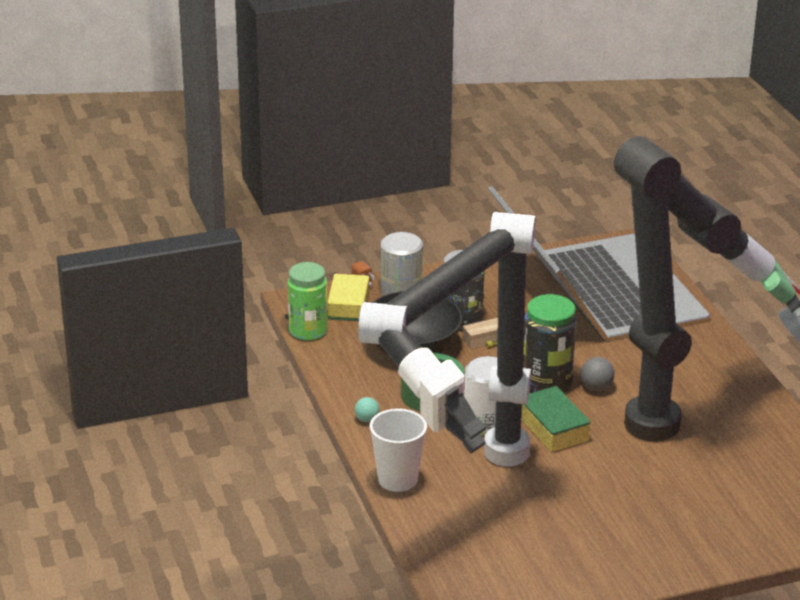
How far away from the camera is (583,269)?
356.9 centimetres

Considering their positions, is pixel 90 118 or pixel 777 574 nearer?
pixel 777 574

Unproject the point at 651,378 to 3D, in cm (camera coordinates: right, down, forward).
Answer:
(39.8, 12.4, 310.9)

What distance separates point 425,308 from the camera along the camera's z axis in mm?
2720

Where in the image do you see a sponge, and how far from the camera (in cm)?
[555,419], 313.4 cm

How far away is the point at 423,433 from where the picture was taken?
9.818ft

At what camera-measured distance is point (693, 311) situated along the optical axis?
11.336ft

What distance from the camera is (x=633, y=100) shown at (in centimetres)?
622.2

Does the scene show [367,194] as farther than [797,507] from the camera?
Yes

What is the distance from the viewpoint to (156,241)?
459.2cm

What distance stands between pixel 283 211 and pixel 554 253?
2.089m

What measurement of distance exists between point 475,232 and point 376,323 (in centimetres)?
286.9

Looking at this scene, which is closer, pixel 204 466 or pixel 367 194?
pixel 204 466

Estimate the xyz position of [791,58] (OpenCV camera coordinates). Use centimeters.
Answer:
(121.0, -74.6, 607.8)

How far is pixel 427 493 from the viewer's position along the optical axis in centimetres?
303.6

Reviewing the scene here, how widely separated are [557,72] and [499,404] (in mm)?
3401

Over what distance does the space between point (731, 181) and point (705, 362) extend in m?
2.523

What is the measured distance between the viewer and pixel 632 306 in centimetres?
346.8
